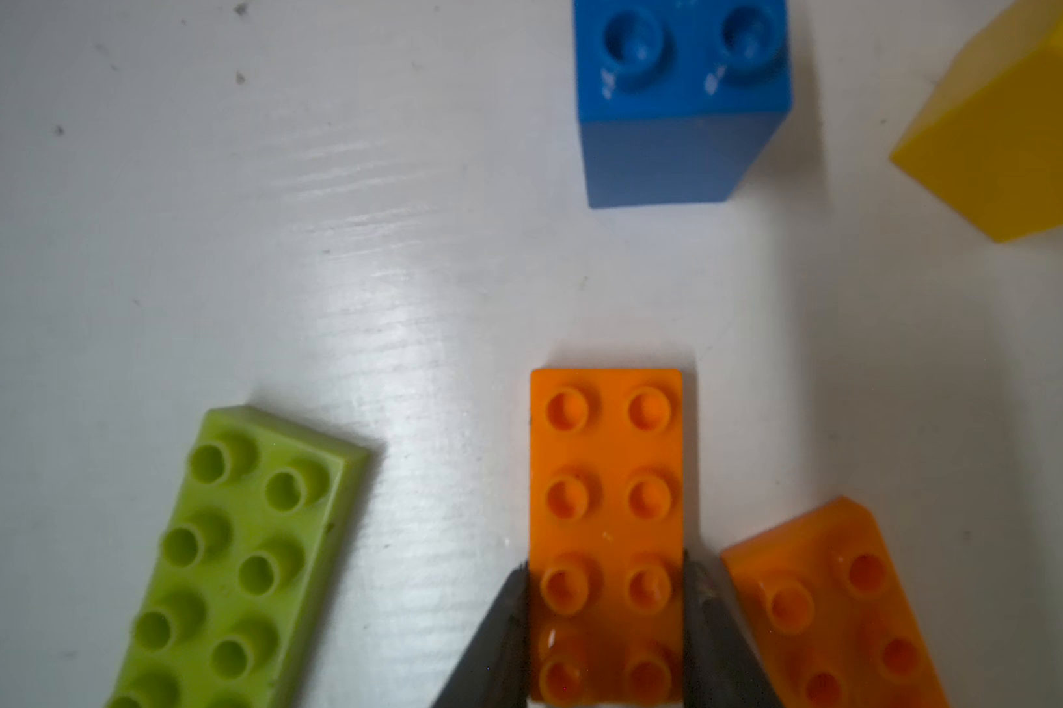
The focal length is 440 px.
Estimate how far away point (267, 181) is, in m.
0.101
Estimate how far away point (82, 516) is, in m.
0.100
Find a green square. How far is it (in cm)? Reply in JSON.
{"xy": [252, 539], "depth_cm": 9.3}
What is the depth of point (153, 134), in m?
0.100
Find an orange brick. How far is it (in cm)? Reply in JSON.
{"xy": [607, 417], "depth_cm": 9.1}
